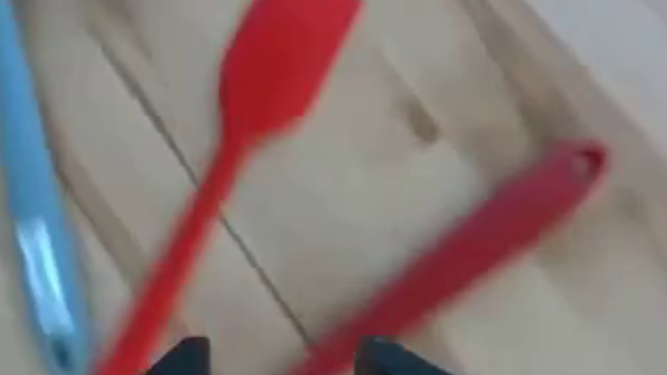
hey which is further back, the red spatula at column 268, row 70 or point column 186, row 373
The red spatula at column 268, row 70

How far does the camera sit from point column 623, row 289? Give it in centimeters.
26.5 centimeters

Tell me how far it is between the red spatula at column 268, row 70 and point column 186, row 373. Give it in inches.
7.6 inches

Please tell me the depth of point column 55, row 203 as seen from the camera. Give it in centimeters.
24.6 centimeters

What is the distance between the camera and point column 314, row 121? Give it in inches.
10.5 inches

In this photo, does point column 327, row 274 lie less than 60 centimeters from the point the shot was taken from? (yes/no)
Yes

